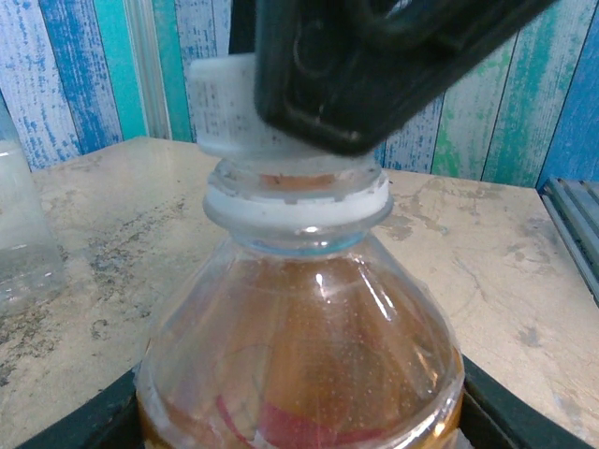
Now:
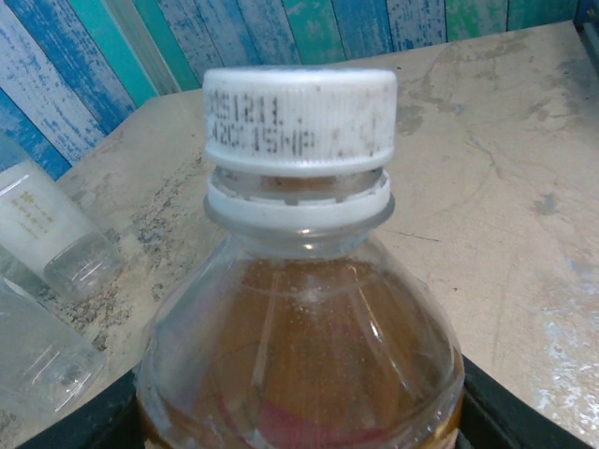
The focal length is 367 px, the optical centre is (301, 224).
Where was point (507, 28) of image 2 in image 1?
[481, 179]
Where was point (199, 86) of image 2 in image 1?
[192, 141]
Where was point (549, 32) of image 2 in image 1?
[519, 192]
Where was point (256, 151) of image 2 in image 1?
moved
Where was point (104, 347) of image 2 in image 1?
[5, 382]
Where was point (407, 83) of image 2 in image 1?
[398, 197]
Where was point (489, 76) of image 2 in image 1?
[471, 211]
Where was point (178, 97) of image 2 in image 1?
[168, 144]
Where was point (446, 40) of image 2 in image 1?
[431, 173]
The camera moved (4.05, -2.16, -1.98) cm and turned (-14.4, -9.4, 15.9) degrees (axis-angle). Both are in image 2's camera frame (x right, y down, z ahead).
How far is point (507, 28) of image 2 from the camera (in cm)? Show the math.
In image 1: (481, 179)
Lens distortion: small
With the camera's turn undone = (481, 179) rotated by (14.4, 9.4, -15.9) degrees = (545, 2)
Shift in x = 545 − 507 = 38 px
Pixels from centre = 545 − 301 = 244 px
Depth = (focal length × move right − pixels from centre × move ahead) / shift = (367 × 4.05 − 244 × (-1.98)) / 38 = (1486.35 − (-483.12)) / 38 = 1969.47 / 38 = 51.8 cm
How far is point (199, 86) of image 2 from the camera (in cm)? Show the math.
In image 1: (192, 141)
Lens distortion: small
With the camera's turn undone = (192, 141) rotated by (14.4, 9.4, -15.9) degrees = (216, 70)
Shift in x = 216 − 199 = 17 px
Pixels from centre = 216 − 301 = -85 px
Depth = (focal length × move right − pixels from centre × move ahead) / shift = (367 × 4.05 − (-85) × (-1.98)) / 17 = (1486.35 − 168.3) / 17 = 1318.05 / 17 = 77.5 cm
